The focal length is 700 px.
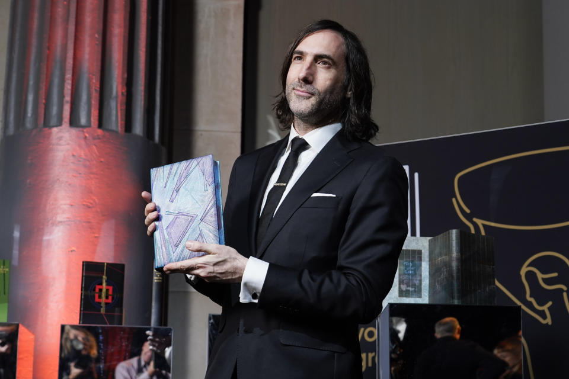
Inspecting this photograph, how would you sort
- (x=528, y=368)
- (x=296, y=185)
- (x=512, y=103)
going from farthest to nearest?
(x=512, y=103) → (x=528, y=368) → (x=296, y=185)

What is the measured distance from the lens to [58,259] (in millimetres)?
3301

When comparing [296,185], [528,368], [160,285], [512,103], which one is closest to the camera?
[296,185]

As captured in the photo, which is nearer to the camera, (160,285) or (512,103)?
(160,285)

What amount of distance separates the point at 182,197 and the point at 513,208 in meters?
2.24

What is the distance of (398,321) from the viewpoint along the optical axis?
2.33m

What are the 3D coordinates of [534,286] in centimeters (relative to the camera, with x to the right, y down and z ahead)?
(115, 45, 322)

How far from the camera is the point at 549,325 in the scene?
3.12 metres

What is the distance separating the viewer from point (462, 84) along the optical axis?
440cm

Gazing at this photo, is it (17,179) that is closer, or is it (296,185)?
(296,185)

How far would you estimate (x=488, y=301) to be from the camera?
103 inches

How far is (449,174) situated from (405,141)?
0.29 m

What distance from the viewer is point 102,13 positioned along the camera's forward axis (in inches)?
141

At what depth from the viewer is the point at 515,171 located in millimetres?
3391

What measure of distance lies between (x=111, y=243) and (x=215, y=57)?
142cm

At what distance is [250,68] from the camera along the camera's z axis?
434 cm

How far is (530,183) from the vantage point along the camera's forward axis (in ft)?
11.0

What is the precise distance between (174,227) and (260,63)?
2.95 m

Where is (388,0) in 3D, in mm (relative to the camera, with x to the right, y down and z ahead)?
(669, -1215, 4492)

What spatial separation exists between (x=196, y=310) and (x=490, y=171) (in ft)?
5.85

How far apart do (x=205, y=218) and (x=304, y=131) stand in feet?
1.19

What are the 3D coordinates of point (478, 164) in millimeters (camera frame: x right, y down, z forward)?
(973, -124, 3512)
